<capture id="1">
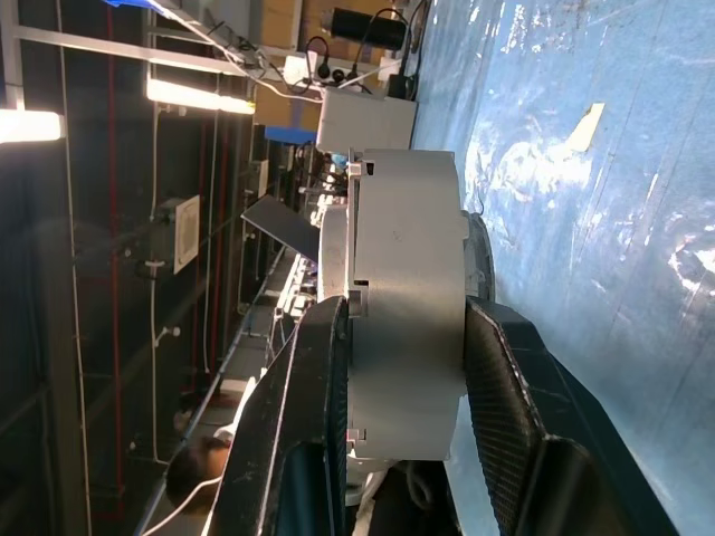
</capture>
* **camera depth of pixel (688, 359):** 134mm
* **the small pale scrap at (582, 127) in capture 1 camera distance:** 213mm
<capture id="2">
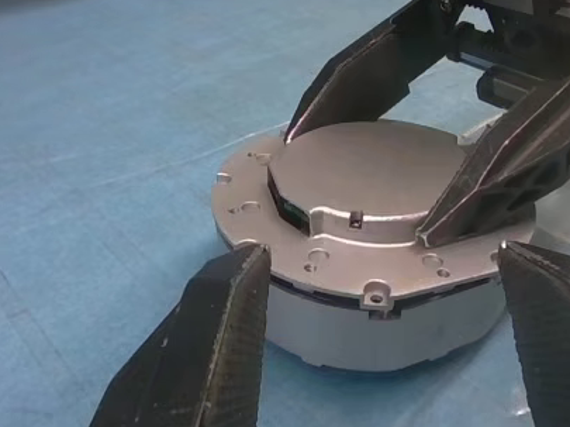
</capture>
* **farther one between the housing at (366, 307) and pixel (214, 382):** the housing at (366, 307)
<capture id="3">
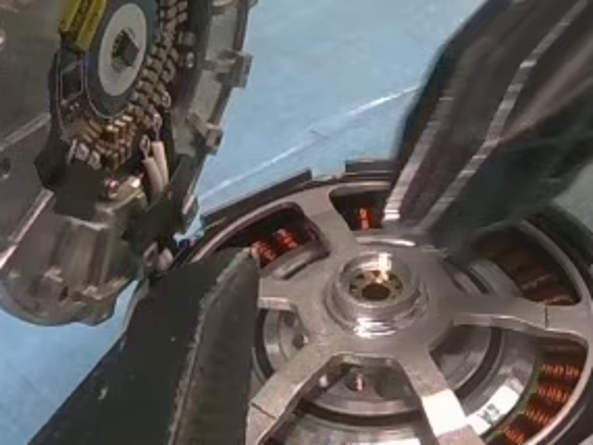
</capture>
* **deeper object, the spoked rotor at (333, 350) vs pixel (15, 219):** the spoked rotor at (333, 350)
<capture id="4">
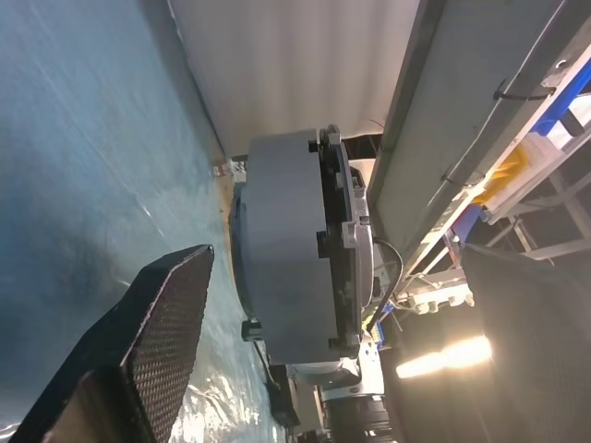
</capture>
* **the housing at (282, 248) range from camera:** 102mm
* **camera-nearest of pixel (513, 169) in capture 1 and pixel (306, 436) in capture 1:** pixel (306, 436) in capture 1
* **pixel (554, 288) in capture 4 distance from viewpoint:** 68mm
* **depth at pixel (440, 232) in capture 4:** 838mm
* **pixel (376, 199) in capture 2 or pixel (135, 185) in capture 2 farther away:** pixel (135, 185) in capture 2
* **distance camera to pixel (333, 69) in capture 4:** 797mm
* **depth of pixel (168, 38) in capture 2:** 355mm
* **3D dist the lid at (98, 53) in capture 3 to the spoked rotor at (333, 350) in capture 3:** 64mm
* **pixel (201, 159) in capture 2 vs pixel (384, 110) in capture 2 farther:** pixel (201, 159) in capture 2
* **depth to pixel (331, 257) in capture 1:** 112mm
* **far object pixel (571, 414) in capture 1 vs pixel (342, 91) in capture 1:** pixel (342, 91) in capture 1
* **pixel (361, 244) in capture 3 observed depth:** 159mm
